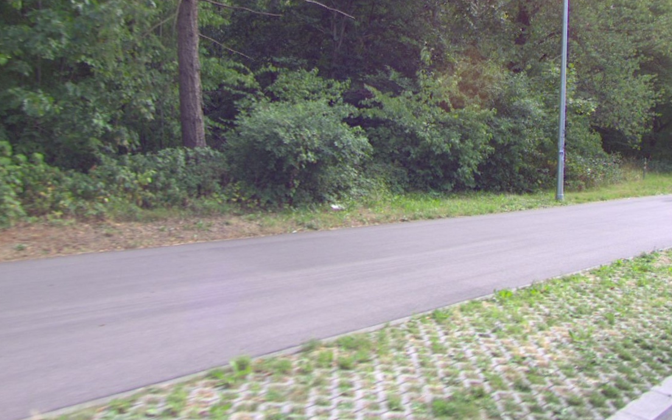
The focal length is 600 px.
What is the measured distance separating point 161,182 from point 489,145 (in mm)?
8935

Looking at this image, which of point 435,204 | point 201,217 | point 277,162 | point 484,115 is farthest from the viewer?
point 484,115

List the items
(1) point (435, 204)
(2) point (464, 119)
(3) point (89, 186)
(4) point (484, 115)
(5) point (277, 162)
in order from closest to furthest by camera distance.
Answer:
(3) point (89, 186), (5) point (277, 162), (1) point (435, 204), (2) point (464, 119), (4) point (484, 115)

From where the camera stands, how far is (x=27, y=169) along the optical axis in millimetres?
8635

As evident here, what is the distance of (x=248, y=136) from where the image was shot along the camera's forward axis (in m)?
11.4

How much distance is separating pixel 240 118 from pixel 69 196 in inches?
145

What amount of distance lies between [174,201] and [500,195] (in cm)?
933

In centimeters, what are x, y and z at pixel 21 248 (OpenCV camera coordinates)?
(-376, 44, 706)

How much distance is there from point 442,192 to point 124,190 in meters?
7.92

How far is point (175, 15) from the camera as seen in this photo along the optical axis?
37.3 feet

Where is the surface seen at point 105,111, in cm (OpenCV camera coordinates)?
(-398, -161, 1003)

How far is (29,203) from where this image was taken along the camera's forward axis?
843cm

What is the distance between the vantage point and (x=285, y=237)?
28.9ft

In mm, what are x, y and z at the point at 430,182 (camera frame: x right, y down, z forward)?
(2310, -667, 15077)

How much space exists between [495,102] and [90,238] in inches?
495

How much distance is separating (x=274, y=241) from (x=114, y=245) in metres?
2.14

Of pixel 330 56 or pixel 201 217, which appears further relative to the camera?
pixel 330 56

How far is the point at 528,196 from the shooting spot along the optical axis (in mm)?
16241

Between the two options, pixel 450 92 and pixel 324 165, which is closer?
pixel 324 165

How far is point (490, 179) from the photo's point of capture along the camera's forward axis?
56.2ft

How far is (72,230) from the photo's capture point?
25.9ft

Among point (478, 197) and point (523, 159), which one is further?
point (523, 159)

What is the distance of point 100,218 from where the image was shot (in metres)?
8.67
